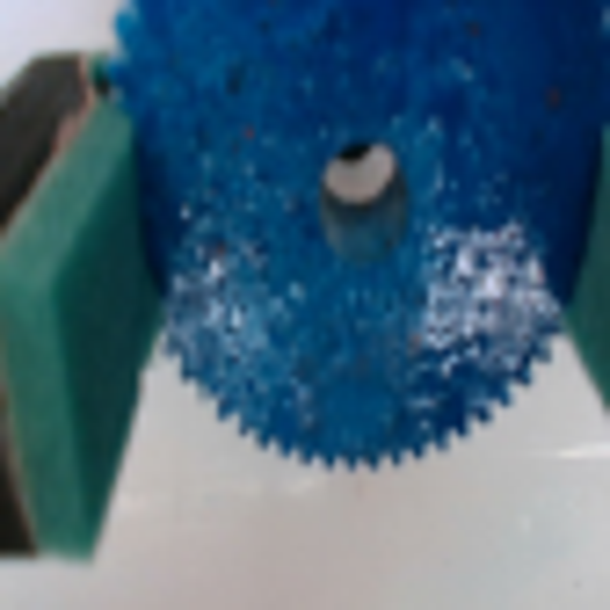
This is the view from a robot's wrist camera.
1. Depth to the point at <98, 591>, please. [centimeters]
38.4 centimeters
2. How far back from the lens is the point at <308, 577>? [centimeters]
35.4 centimeters
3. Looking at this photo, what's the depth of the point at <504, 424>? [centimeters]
31.6 centimeters
